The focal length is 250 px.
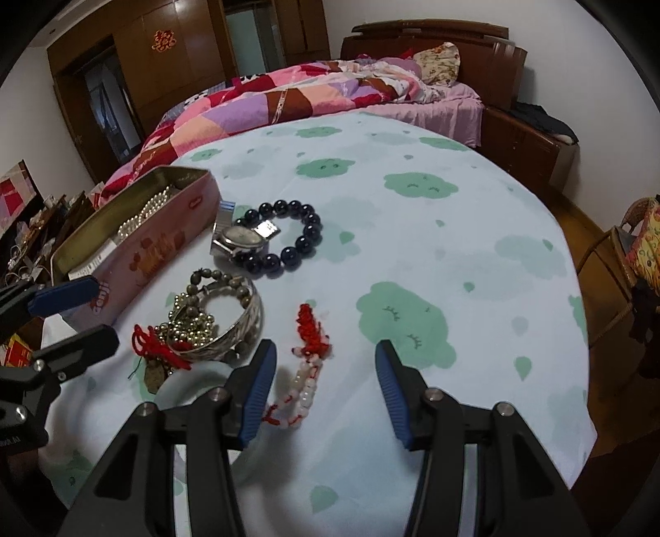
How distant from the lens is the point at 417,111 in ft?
3.035

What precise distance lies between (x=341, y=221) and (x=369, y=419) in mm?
148

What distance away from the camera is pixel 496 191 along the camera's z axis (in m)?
0.192

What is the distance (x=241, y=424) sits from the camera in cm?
6.7

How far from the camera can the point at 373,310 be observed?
0.475ft

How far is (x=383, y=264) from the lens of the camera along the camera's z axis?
0.166 meters

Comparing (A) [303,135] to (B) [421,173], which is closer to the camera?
(B) [421,173]

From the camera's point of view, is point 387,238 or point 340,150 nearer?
point 387,238

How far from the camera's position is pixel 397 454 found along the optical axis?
91mm

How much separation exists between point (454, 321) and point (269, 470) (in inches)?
4.93

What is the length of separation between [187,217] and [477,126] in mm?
1553

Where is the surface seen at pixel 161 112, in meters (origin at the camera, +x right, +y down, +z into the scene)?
(-1.968, -2.074, 2.100)

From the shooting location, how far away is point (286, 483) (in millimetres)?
88

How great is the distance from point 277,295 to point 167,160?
89.7 cm

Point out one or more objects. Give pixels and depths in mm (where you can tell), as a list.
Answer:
- dark bead bracelet (305, 235)
- wristwatch (239, 239): 177 mm
- silver bangle (243, 326)
- open pink tin (136, 252): 170 mm
- white-and-red bead string (307, 371)

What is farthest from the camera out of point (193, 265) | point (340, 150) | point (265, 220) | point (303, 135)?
point (303, 135)

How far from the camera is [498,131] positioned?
0.969 m

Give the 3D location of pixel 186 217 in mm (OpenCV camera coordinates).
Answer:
(-125, -60, 205)
